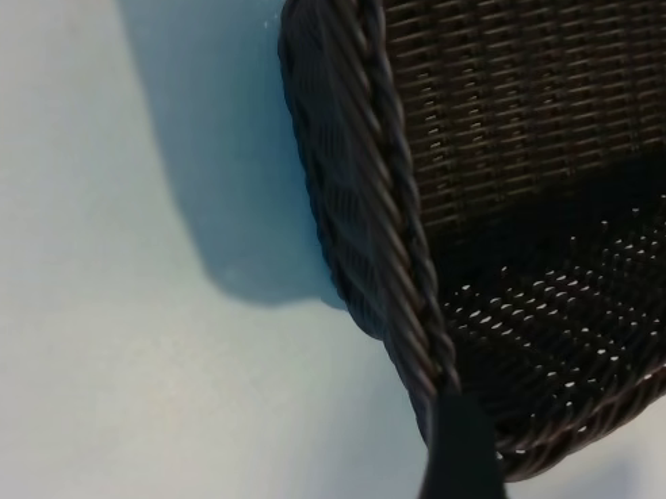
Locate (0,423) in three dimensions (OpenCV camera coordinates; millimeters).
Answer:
(-126, 66, 272)

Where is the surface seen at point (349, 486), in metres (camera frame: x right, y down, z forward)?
(0.009, 0.120, 0.367)

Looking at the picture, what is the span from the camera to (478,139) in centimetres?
33.7

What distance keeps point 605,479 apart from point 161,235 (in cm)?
34.3

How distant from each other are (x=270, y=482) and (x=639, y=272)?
0.203 m

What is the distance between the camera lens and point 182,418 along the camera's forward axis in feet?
1.023

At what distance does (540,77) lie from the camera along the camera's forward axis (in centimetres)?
34.8

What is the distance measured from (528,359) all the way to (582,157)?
0.433 ft

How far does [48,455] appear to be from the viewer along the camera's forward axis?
0.285 metres

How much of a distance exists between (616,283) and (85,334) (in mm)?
238

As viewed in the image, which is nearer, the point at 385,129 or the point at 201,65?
the point at 385,129

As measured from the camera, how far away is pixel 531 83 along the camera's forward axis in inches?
13.60

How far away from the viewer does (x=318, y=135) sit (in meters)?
0.274

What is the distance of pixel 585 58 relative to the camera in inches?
14.13

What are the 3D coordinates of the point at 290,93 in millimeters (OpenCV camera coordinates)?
(-18, -65, 290)

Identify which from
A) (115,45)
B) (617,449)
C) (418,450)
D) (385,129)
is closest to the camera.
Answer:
(385,129)

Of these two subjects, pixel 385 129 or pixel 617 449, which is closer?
pixel 385 129

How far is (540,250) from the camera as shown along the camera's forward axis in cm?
36.3

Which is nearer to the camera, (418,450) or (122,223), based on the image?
(122,223)

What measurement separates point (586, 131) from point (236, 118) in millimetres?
192

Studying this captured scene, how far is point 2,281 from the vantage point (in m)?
0.260

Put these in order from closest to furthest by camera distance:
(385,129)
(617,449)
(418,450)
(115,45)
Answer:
(385,129) → (115,45) → (418,450) → (617,449)

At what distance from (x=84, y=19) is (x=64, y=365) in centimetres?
13.3
